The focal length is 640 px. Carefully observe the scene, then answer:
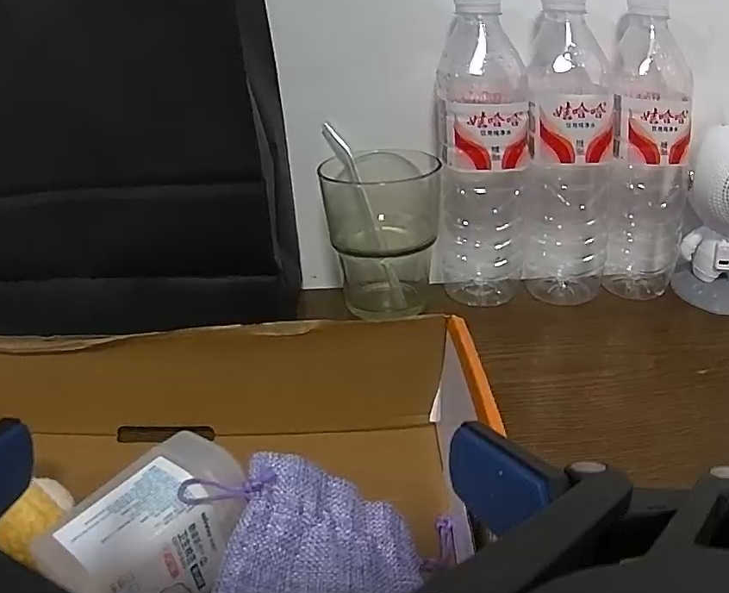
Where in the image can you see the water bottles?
(564, 145)

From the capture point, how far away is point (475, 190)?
42.8cm

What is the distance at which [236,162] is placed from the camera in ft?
1.157

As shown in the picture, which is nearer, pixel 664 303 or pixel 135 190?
pixel 135 190

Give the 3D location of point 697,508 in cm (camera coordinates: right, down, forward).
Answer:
(4.9, 3.0, 7.9)

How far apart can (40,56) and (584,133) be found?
0.352 metres

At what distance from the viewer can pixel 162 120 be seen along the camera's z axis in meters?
0.347

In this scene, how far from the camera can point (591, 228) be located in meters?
0.444

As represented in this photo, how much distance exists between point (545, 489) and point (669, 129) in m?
0.376

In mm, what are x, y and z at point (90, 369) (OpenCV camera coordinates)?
(-145, 40, 321)

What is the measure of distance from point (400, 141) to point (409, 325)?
0.198m

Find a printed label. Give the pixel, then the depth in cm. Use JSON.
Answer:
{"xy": [145, 523], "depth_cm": 20.7}

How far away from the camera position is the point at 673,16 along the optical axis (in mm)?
411

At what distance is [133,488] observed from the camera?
0.220m

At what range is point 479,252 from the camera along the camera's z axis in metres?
0.454

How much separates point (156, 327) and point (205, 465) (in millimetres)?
195

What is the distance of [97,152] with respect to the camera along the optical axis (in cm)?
35.9

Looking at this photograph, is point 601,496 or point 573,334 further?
point 573,334

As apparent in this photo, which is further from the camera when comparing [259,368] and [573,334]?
[573,334]

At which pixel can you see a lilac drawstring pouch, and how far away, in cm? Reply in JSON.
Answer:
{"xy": [313, 539], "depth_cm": 22.7}
